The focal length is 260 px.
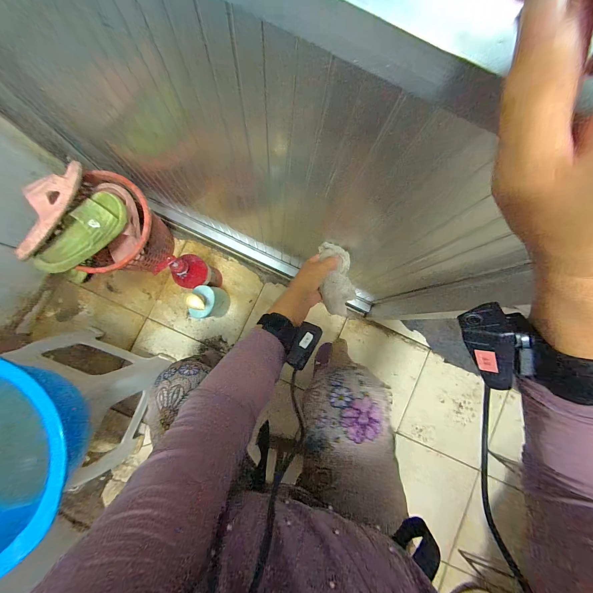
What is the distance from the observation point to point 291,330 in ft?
1.338

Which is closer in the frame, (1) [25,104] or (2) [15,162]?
(1) [25,104]

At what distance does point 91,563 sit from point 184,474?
8.5cm

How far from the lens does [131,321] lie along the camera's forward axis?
2.792 feet

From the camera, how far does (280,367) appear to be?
38.9 cm

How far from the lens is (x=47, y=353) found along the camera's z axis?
2.191 ft

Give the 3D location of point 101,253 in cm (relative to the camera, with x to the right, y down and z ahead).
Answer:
(-57.3, -12.5, 76.4)

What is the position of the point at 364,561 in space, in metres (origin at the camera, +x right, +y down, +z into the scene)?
(0.059, 0.231, 0.227)

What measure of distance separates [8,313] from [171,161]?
635 mm

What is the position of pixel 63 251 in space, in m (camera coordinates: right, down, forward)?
(-0.556, -0.108, 0.619)

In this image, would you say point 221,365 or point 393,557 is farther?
point 221,365

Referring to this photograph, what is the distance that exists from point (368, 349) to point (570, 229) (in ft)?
2.551

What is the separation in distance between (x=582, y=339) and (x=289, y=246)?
906 millimetres

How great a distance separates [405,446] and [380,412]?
58.6 centimetres

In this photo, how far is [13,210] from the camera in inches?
28.34

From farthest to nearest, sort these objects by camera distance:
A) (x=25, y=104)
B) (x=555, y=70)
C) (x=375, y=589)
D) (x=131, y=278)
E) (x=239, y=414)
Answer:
(x=131, y=278)
(x=25, y=104)
(x=239, y=414)
(x=375, y=589)
(x=555, y=70)

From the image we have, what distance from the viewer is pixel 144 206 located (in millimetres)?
649

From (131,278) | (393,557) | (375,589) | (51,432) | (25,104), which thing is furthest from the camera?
(131,278)

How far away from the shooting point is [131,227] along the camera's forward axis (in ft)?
2.343

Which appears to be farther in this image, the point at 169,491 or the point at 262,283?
the point at 262,283

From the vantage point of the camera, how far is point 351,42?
0.134m

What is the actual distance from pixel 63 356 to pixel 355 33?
0.928m

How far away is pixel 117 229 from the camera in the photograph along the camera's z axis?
0.660m
